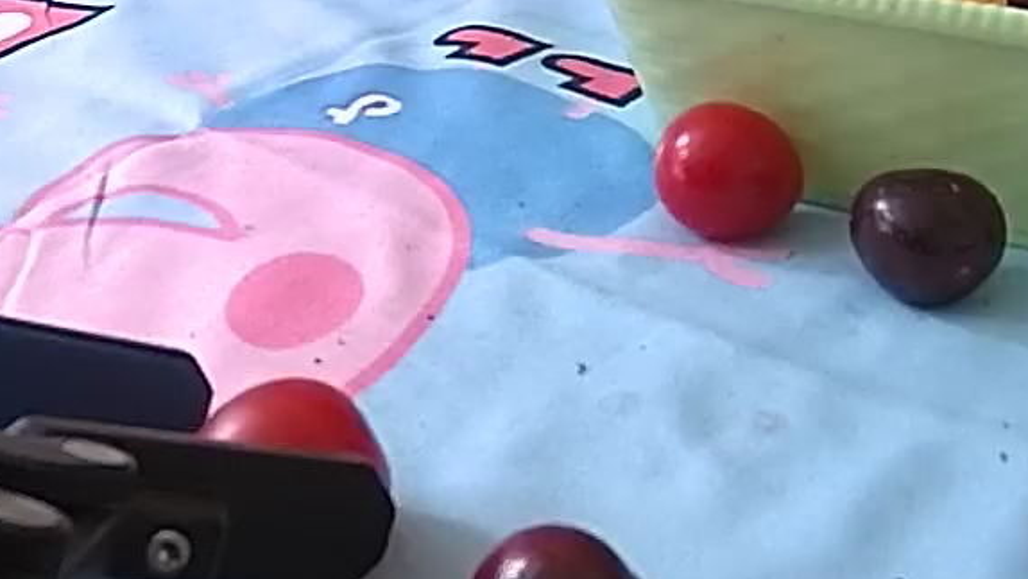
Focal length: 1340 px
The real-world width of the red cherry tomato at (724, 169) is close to 2.9 centimetres.
